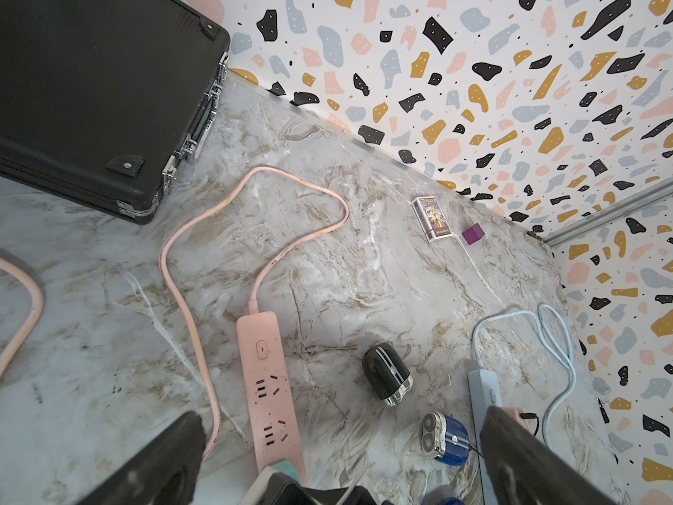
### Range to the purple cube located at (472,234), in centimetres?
Approximately 61.3 centimetres.

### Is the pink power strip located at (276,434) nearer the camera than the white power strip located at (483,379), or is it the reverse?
It looks like the pink power strip is nearer.

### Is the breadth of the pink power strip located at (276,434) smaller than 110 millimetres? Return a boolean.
True

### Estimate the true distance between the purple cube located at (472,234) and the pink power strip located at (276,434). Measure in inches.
That's roughly 20.7 inches.

